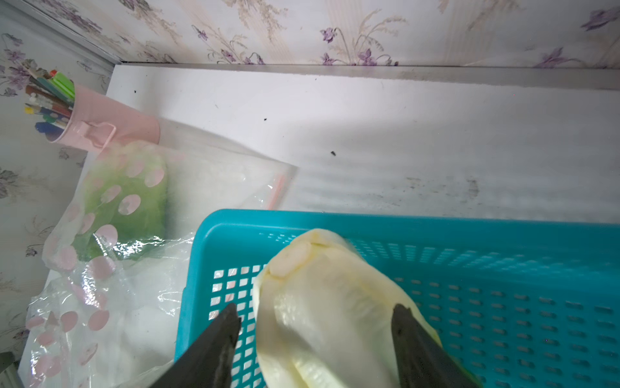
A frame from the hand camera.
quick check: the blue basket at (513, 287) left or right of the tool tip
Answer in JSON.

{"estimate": "right"}

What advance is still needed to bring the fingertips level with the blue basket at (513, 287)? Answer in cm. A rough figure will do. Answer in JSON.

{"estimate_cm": 6}

